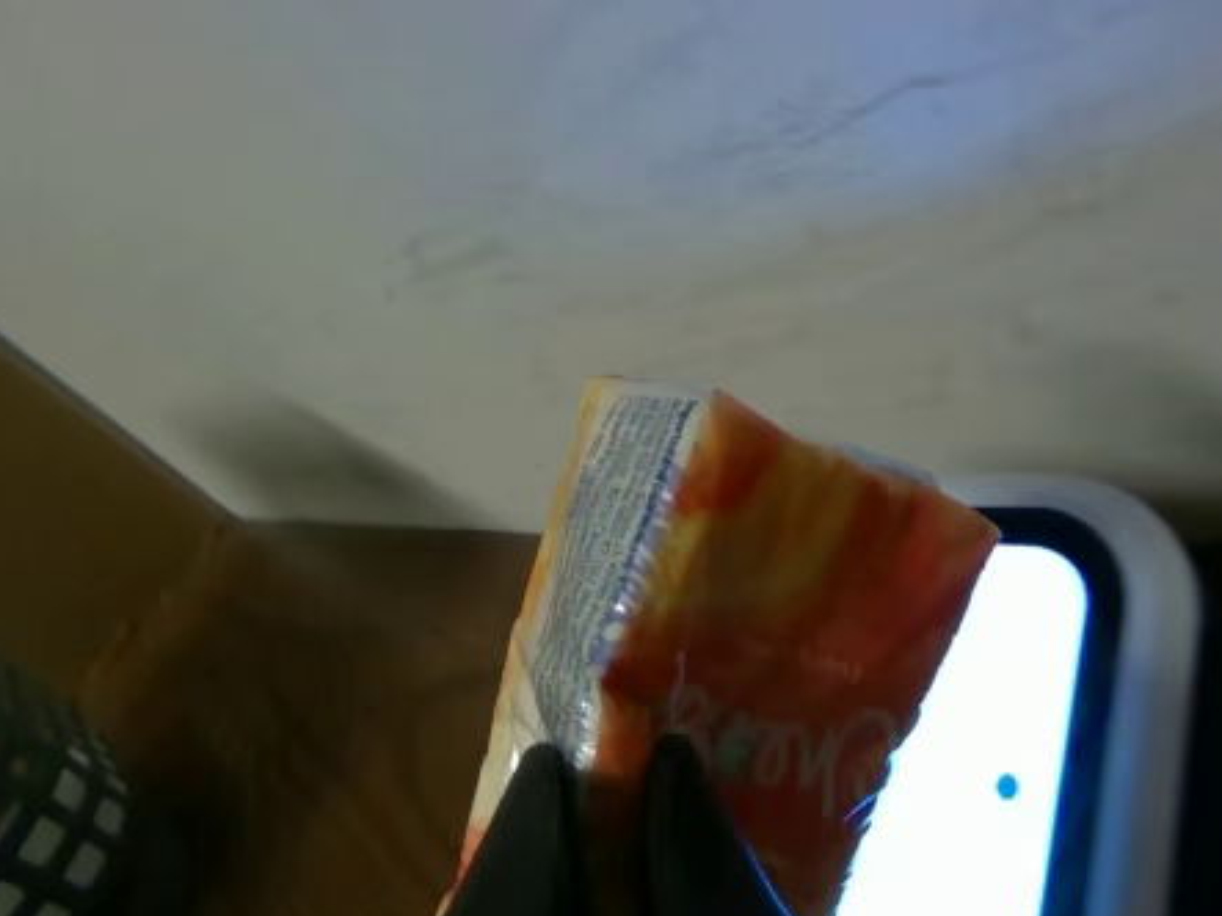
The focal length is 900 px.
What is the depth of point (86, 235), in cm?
44.7
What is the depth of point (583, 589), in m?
0.099
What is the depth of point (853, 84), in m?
0.164
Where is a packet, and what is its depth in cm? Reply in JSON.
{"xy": [757, 569], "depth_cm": 9.3}
